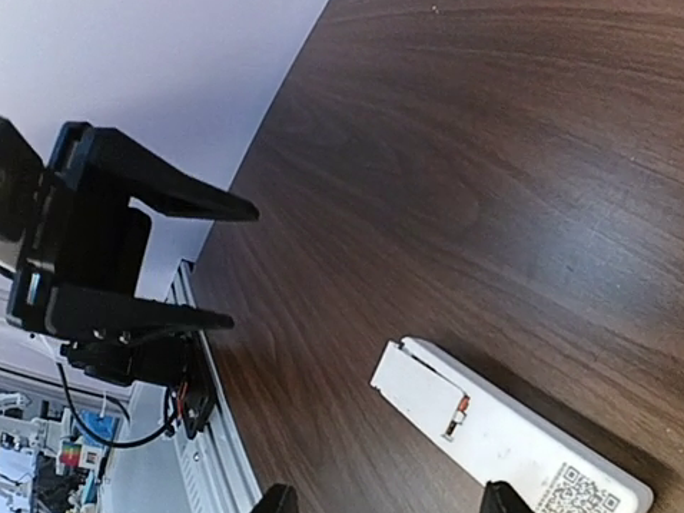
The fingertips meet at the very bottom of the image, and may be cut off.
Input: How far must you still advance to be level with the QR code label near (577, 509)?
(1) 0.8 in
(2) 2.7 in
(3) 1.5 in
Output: (3) 1.5 in
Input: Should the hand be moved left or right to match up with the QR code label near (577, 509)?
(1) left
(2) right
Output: (2) right
